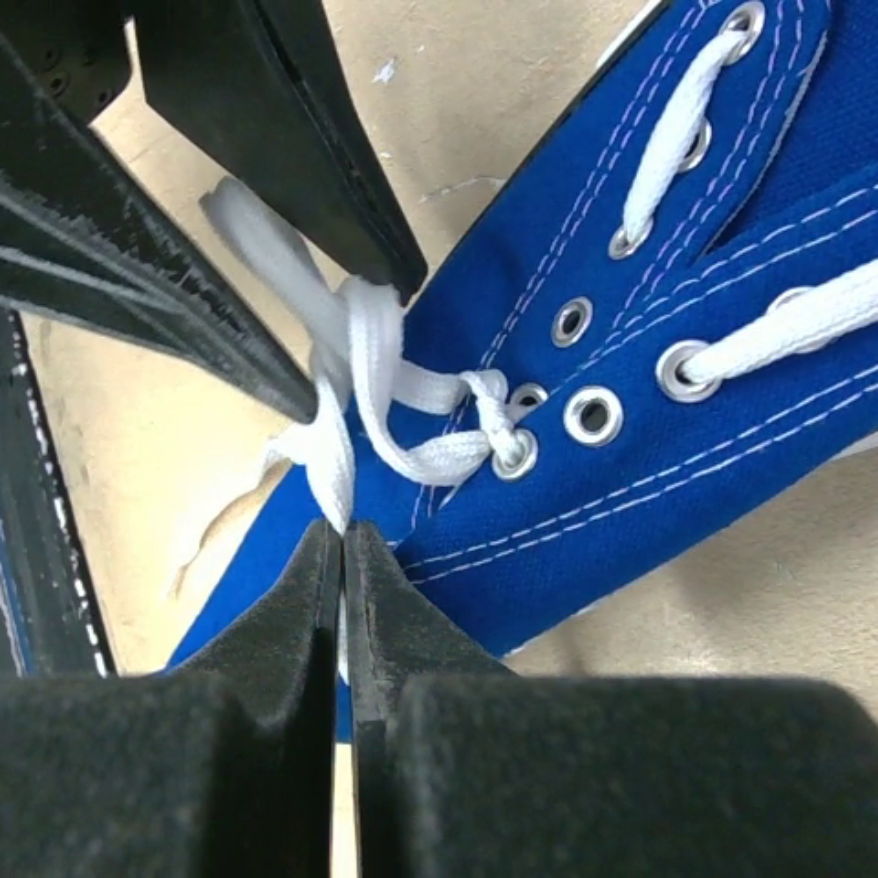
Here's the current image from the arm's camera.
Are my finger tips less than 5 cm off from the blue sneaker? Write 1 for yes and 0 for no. 0
